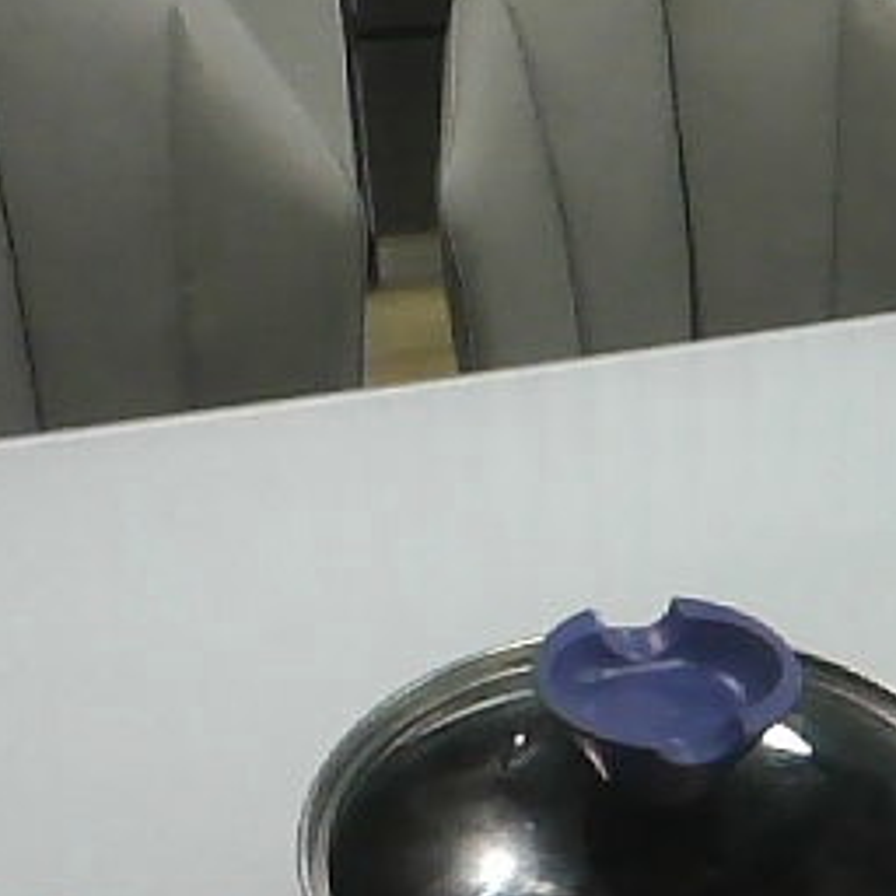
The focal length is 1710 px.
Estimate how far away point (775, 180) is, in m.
1.423
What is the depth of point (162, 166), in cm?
129.3
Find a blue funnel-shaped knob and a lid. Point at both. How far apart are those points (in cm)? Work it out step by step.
Blue funnel-shaped knob: at (677, 691), depth ≈ 39.8 cm
Lid: at (670, 761), depth ≈ 37.1 cm
Difference across the image ≈ 1.4 cm
Depth difference = 39.8 - 37.1 = 2.7 cm
Straight-line distance = √(difference across the image² + depth difference²) = √(1.4² + 2.7²) = 3.0 cm
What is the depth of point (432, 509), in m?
0.793
